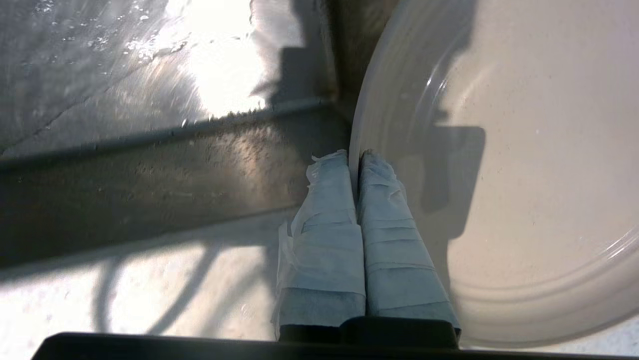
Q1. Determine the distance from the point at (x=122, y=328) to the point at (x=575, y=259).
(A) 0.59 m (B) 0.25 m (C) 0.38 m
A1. B

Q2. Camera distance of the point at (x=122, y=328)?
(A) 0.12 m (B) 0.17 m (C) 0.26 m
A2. B

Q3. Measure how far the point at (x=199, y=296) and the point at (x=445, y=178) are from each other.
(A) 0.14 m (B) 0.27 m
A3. A

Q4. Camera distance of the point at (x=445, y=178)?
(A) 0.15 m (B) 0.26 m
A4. A

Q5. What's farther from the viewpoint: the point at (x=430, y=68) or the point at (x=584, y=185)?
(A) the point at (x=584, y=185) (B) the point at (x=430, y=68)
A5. A

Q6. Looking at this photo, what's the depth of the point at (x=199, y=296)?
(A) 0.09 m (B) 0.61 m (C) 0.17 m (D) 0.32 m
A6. C

